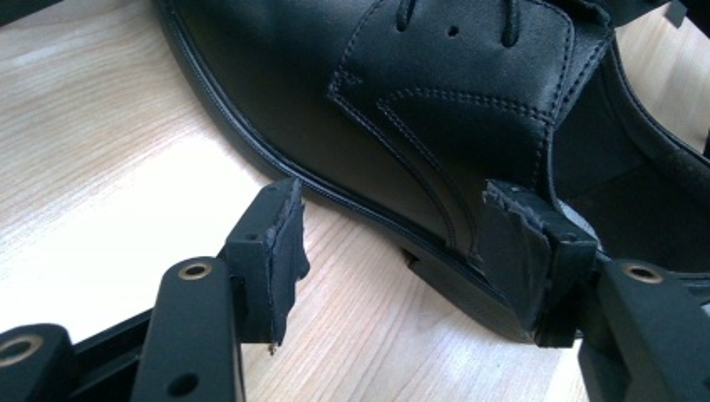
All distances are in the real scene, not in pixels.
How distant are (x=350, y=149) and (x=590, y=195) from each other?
0.122m

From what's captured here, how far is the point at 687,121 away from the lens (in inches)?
12.68

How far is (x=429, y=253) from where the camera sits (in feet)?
0.517

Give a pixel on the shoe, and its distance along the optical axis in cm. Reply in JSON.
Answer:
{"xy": [419, 109], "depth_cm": 10.4}

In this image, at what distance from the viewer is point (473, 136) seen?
0.097 metres

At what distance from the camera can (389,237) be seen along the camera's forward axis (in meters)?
0.167

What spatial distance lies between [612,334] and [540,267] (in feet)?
0.056

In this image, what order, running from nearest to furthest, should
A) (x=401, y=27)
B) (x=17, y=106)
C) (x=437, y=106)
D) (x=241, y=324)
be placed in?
(x=241, y=324) < (x=437, y=106) < (x=401, y=27) < (x=17, y=106)

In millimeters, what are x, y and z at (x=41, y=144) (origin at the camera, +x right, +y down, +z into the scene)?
(-124, -22, 143)

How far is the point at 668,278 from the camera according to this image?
0.210ft

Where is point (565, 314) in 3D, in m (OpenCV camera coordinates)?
(0.044, 0.024, 0.076)

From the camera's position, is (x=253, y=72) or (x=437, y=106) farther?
(x=253, y=72)

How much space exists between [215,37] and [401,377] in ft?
0.539

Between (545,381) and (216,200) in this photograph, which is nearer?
(216,200)

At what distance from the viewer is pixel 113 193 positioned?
0.145m

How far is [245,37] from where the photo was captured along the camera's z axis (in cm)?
14.0

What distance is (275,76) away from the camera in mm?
141

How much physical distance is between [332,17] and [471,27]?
0.174 feet
